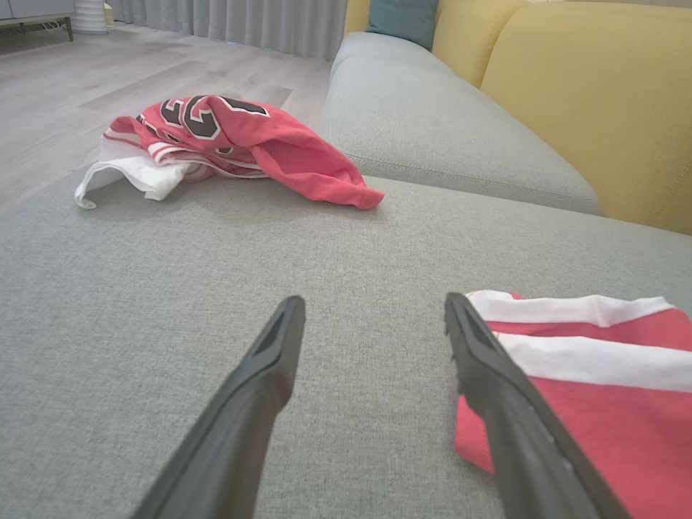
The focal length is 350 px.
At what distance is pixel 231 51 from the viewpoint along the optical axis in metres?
2.950

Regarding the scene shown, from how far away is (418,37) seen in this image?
2.395 meters

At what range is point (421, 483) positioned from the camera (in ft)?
0.506

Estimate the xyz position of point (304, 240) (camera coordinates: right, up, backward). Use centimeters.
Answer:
(-3.2, 1.5, -28.2)

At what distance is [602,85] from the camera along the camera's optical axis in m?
0.735

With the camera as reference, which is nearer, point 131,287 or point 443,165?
point 131,287

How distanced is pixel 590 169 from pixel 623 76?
19.5cm

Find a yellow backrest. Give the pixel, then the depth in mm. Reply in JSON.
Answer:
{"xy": [668, 108], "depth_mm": 563}

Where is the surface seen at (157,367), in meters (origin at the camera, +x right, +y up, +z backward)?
(-0.096, -0.056, -0.184)

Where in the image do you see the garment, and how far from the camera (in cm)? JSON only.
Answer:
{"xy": [632, 425], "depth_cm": 14.4}

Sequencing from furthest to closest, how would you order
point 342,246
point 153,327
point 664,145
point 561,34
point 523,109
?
point 523,109, point 561,34, point 664,145, point 342,246, point 153,327

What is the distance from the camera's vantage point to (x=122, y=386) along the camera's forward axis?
17.5cm

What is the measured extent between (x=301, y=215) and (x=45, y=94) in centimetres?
185.8

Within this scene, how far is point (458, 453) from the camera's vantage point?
16.0 centimetres

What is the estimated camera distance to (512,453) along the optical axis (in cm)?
6.0

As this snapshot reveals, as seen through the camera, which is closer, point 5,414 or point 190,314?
point 5,414

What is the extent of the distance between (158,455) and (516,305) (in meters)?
0.191

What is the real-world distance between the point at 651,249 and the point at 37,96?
207.9 cm

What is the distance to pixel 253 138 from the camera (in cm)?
29.0
